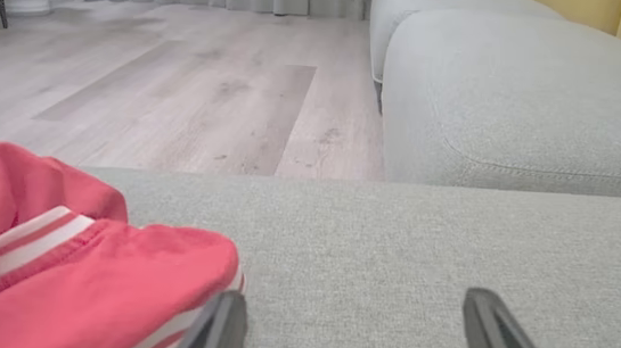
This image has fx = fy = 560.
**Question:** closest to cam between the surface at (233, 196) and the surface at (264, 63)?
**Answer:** the surface at (233, 196)

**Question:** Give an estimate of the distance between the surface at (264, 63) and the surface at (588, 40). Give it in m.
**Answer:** about 1.43 m

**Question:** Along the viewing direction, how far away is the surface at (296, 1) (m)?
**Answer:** about 3.61 m

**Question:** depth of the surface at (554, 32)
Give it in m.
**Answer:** about 1.22 m

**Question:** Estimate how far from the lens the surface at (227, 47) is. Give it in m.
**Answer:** about 2.63 m

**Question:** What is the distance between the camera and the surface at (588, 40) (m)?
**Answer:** about 1.18 m

